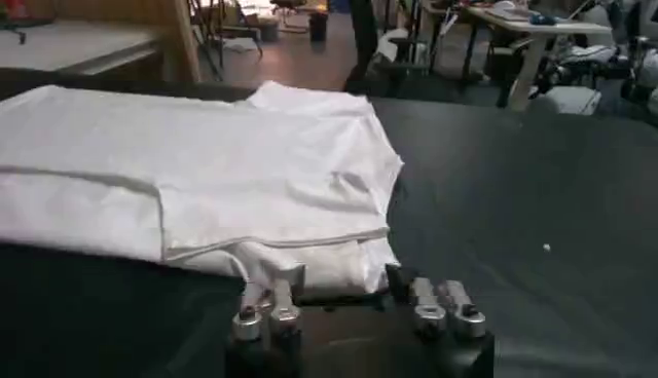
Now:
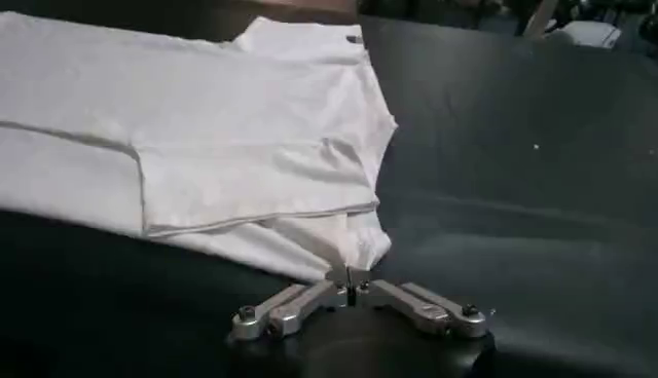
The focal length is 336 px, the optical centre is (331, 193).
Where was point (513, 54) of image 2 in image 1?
[501, 128]
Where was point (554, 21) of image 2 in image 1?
[536, 87]
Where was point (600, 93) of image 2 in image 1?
[609, 168]
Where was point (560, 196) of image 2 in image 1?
[595, 326]
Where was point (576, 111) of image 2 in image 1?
[586, 192]
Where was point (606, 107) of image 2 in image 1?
[620, 185]
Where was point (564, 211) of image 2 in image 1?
[607, 352]
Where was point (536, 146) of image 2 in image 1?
[546, 245]
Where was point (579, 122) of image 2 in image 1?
[593, 207]
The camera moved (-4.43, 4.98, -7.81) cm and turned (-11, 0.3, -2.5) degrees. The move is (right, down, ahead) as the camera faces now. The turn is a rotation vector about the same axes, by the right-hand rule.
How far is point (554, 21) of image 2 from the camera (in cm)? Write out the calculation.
In image 1: (536, 87)
Lens distortion: small
Corrected for the turn = (536, 87) rotated by (11, -0.3, 2.5) degrees = (557, 21)
Parallax in x = 557 - 554 = 3 px, too small to triangulate
Depth: about 166.4 cm
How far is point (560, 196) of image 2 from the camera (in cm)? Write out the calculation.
In image 1: (595, 326)
Lens distortion: small
Corrected for the turn = (595, 326) rotated by (11, -0.3, 2.5) degrees = (573, 266)
Parallax in y = 266 - 196 = 70 px
Pixels from centre = 266 - 193 = 73 px
Depth = (focal length * move down - pixels from centre * move ahead) / parallax = (336 * 4.98 - 73 * (-7.81)) / 70 = (1673.28 - (-570.13)) / 70 = 2243.41 / 70 = 32.0 cm
